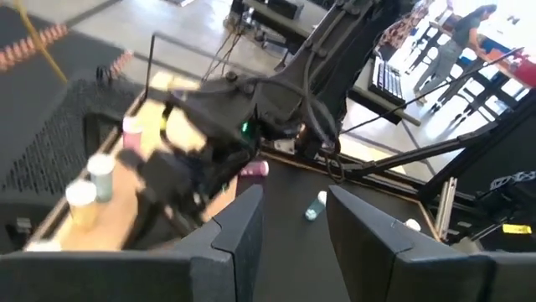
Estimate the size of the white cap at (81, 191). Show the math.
Real size ≈ 2.8 cm
Opposite edges: (81, 179), (81, 205)
Size in the image = 205 − 179 = 26 px
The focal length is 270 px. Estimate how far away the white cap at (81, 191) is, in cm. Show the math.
Distance = focal length × real size ÷ size in the image = 270 × 2.8 ÷ 26 = 29.1 cm
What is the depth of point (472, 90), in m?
3.592
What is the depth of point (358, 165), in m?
0.671
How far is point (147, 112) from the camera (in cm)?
49.0
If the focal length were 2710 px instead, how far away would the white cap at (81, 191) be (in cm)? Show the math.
Distance = focal length × real size ÷ size in the image = 2710 × 2.8 ÷ 26 = 291.8 cm
